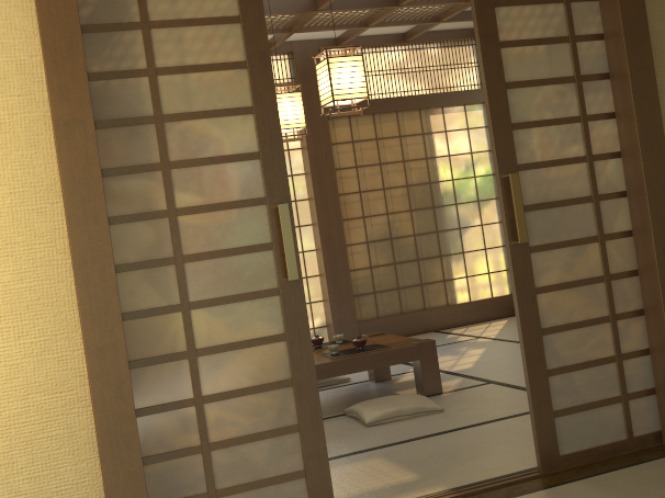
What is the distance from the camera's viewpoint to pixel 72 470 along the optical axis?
11.3 ft

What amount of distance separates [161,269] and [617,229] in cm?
204

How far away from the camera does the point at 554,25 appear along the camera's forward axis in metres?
4.28

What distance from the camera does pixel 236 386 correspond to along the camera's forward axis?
12.4ft

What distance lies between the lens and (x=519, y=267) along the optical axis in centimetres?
418

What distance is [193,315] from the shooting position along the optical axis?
3727mm

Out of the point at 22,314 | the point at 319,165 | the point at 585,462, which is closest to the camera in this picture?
the point at 22,314

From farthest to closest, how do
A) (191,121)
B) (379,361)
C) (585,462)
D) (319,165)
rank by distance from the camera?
(319,165)
(379,361)
(585,462)
(191,121)

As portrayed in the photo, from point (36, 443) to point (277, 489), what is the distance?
94 cm

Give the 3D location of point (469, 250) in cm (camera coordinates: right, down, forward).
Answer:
(140, 2, 992)

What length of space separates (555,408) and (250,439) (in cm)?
136

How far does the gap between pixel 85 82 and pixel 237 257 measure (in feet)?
2.86

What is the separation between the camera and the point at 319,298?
9503mm

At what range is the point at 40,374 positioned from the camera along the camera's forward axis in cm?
342

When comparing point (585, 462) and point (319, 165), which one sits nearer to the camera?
point (585, 462)

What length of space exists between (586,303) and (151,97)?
81.7 inches

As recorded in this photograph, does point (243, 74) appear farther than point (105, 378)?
Yes

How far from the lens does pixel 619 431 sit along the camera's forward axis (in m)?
4.33

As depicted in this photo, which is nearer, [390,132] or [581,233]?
[581,233]

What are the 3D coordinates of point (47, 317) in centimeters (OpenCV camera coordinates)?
(-99, 24, 343)

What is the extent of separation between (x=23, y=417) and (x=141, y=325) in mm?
529

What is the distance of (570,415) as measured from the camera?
14.0ft

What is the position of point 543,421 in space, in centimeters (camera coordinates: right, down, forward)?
(91, 74, 420)
